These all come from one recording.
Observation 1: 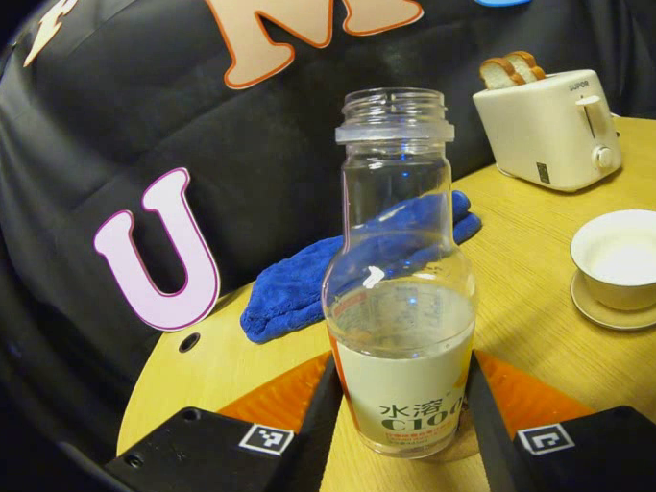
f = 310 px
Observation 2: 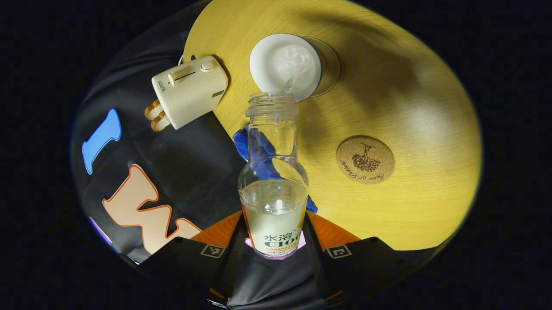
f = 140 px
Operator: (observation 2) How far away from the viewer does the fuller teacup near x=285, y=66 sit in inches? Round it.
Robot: 5 inches
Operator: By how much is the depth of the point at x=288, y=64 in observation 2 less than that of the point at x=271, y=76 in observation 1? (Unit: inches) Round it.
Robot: 11 inches
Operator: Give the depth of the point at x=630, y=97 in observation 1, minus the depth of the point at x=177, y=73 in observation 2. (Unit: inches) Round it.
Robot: 7 inches
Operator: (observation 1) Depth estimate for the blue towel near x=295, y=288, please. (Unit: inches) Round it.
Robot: 15 inches
